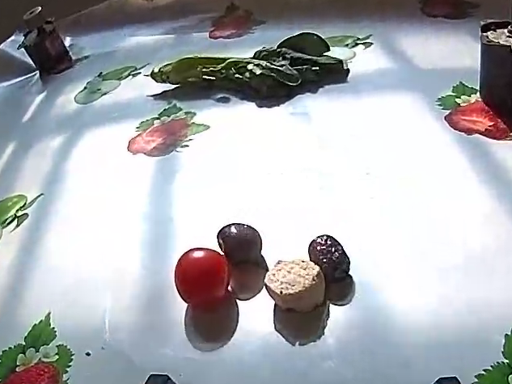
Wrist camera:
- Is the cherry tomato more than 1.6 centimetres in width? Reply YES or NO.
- YES
